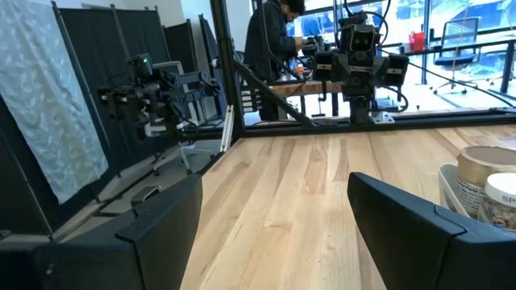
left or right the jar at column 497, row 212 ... Right
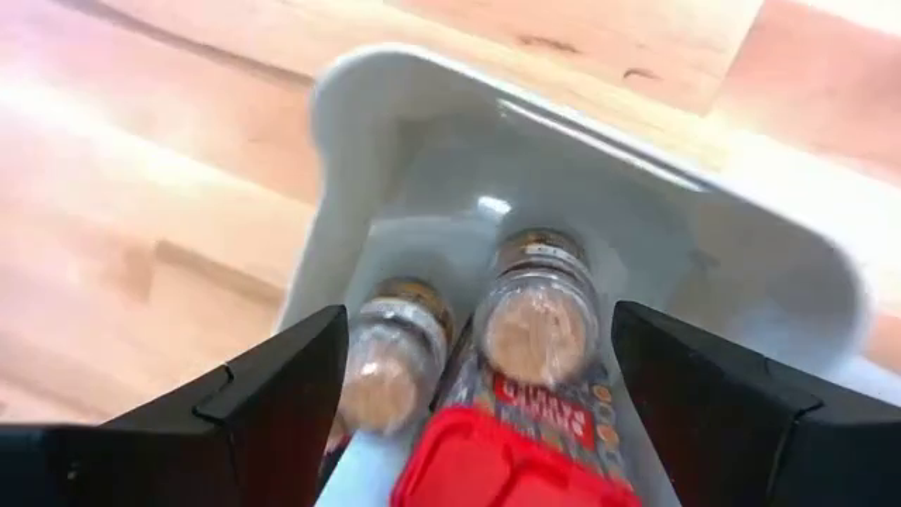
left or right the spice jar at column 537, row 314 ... Right
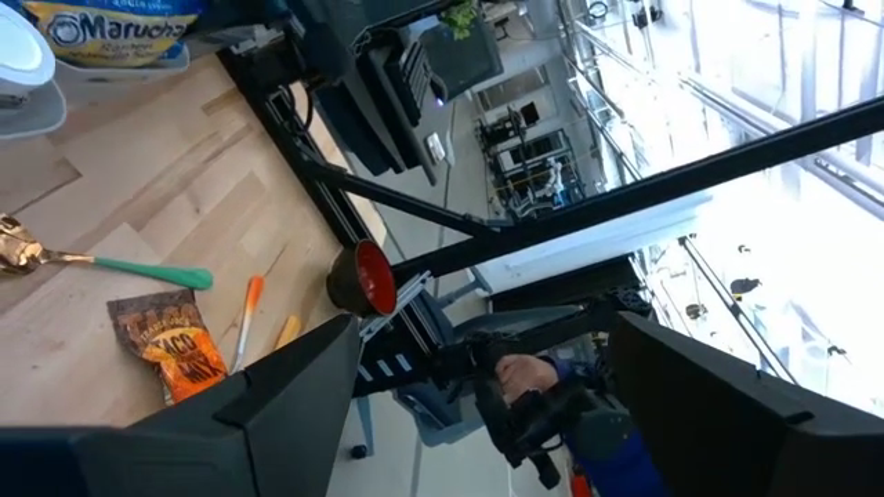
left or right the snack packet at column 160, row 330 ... Left
